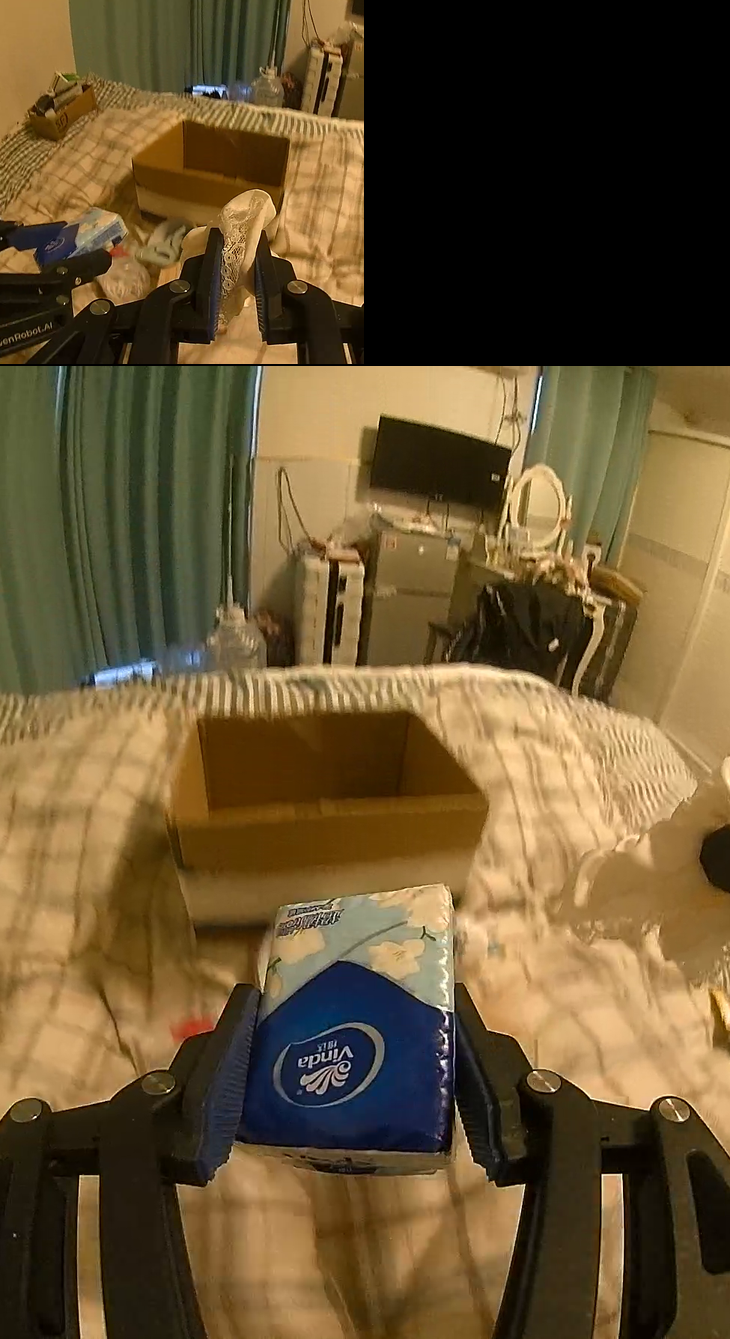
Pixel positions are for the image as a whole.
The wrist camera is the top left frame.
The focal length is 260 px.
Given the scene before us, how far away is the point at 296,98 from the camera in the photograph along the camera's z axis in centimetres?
200.4

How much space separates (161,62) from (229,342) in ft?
6.676

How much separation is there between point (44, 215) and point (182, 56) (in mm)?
2173

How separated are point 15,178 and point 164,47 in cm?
168.3

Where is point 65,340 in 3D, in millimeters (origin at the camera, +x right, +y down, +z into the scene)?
(-34, 42, 55)

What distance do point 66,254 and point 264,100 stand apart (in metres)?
1.888

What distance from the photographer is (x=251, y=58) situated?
2.248 m

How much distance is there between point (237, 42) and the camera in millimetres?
2205

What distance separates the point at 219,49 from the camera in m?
2.316

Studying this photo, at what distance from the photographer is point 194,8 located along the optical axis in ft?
6.807

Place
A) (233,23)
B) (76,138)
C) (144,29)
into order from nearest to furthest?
(76,138) → (144,29) → (233,23)

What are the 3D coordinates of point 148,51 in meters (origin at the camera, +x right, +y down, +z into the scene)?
(-0.279, -0.921, 1.696)

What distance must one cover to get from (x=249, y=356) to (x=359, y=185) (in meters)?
0.406

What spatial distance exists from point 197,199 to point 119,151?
26.4cm

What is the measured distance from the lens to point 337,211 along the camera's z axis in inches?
15.81

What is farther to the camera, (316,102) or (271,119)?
(316,102)

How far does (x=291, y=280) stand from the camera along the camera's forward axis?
0.250ft

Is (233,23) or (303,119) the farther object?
(233,23)

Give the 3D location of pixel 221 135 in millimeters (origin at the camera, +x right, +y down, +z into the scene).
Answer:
(77, -91, 495)

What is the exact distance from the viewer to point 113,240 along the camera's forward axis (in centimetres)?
18.1

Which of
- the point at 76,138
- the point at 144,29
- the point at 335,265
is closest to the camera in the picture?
the point at 335,265

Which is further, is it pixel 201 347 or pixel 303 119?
pixel 303 119

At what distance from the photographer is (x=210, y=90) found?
2380 millimetres
